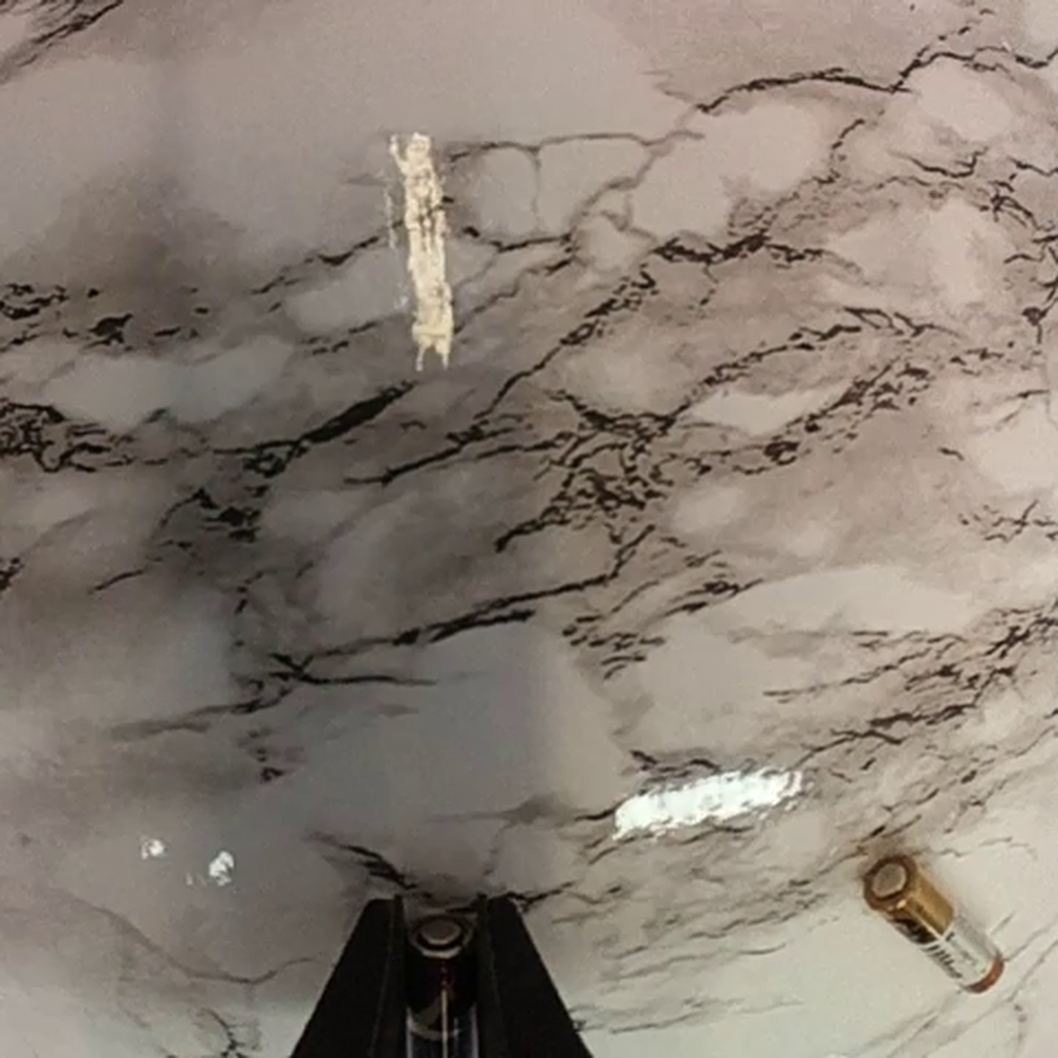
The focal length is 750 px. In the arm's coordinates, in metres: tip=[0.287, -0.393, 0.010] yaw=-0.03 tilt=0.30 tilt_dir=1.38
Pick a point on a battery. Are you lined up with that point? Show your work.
Battery: pixel (900, 891)
Spot straight below the gripper: (440, 931)
Error right in the image ≈ 0.071 m
Error up in the image ≈ -0.001 m
Image right, in the arm's axes = (cos(yaw), sin(yaw)) = (cos(-0.03), sin(-0.03)) = (1.000, -0.030)
Image up, in the arm's axes = (-sin(yaw), cos(yaw)) = (0.030, 1.000)
Move = error right × image right + error up × image up = 0.071 × (1.000, -0.030) + (-0.001) × (0.030, 1.000) = (0.071, -0.003) m
Target = tip + move = (0.287, -0.393) + (0.071, -0.003) = (0.358, -0.396) m
Distance to move = √(0.071² + (-0.003)²) = 0.071 m
Lined up (within 0.02 m)? 0.071 ≥ 0.02, so no
